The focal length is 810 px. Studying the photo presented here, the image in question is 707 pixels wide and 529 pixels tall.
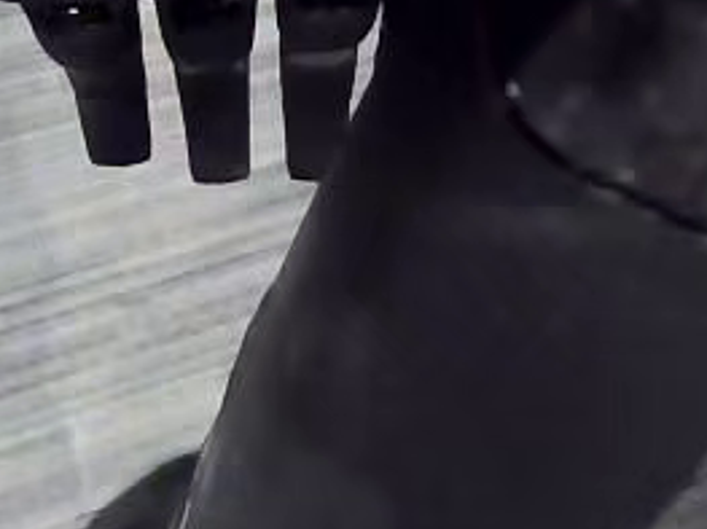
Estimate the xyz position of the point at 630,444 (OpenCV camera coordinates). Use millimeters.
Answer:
(20, 13, 62)

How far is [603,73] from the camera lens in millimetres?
47

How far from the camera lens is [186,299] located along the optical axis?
576 mm

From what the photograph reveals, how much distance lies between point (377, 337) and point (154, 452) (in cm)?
51.8

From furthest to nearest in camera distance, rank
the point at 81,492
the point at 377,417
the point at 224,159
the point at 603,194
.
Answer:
the point at 81,492, the point at 224,159, the point at 377,417, the point at 603,194

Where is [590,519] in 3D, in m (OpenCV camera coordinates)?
(0.019, 0.020, 0.069)

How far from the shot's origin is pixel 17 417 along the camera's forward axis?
1.762 ft

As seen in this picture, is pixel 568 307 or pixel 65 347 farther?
pixel 65 347

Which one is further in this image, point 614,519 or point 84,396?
point 84,396

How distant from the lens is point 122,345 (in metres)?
0.56

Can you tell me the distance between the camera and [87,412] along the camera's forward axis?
0.55 m

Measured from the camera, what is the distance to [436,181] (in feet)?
0.18

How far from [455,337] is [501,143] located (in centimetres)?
1.7

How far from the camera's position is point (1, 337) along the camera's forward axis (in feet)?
1.78

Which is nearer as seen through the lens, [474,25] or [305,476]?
[474,25]

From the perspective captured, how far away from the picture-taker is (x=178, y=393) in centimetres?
56.2

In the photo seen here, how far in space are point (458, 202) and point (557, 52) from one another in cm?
1.3

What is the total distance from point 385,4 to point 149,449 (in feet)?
1.74

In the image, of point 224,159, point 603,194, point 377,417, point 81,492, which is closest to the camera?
point 603,194

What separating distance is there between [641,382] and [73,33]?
0.09 m

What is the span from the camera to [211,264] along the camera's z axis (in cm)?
58.4

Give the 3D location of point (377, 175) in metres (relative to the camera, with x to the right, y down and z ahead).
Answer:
(0.002, -0.007, 0.061)

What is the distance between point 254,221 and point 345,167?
0.54m
